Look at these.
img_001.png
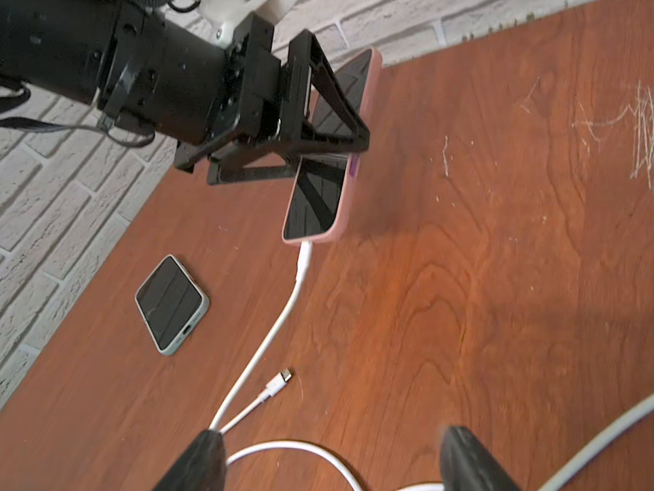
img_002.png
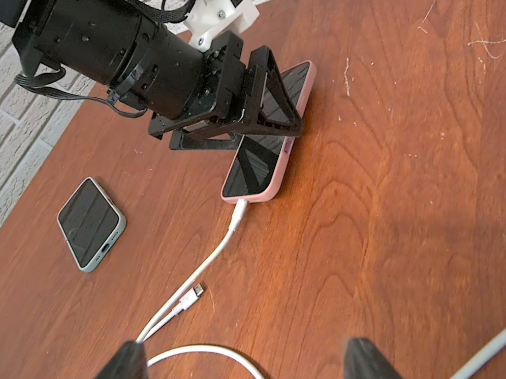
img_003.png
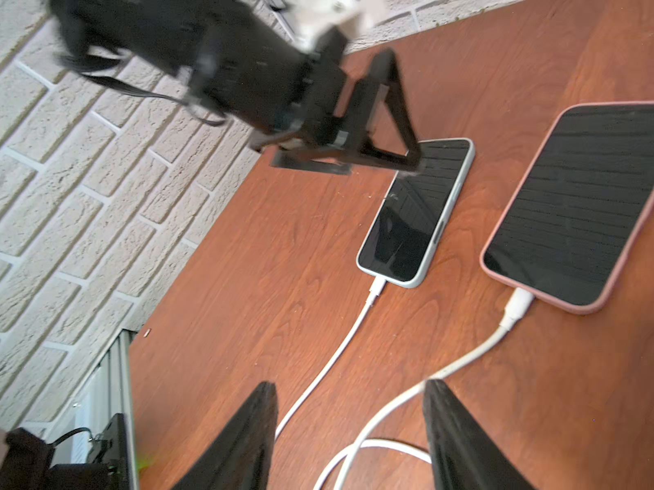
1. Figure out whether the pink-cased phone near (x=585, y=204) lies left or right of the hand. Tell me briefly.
Right, as far as I can tell.
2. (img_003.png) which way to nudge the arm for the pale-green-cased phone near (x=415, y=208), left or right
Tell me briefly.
My answer: right.
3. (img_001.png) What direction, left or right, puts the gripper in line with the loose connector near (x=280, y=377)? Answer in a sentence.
I'm going with left.
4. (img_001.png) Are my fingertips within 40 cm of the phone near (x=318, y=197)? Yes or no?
yes
